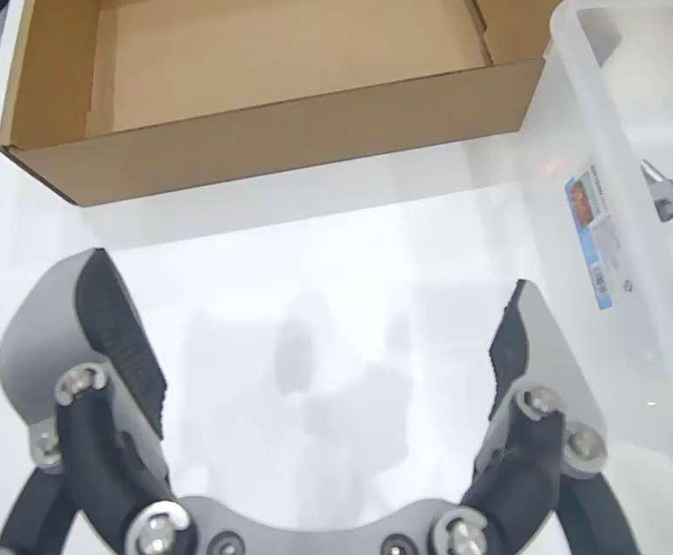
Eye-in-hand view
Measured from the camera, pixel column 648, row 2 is 18.0 centimeters away.
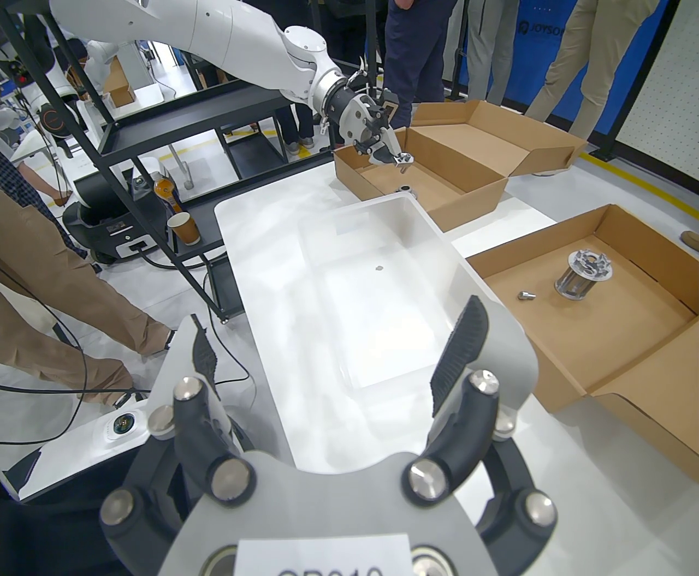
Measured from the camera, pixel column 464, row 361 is 8.5 centimeters away.
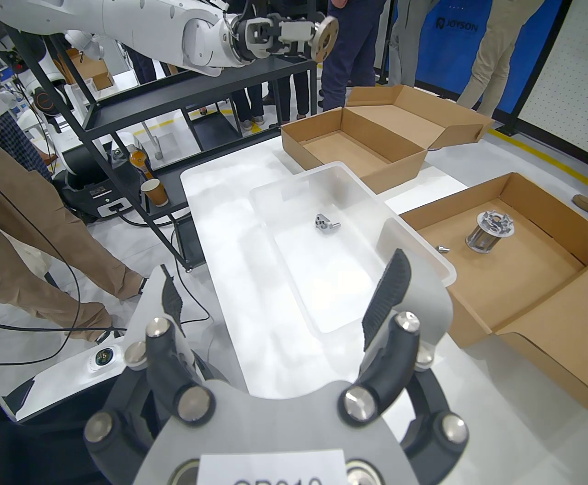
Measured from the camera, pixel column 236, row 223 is 49.3 centimeters away.
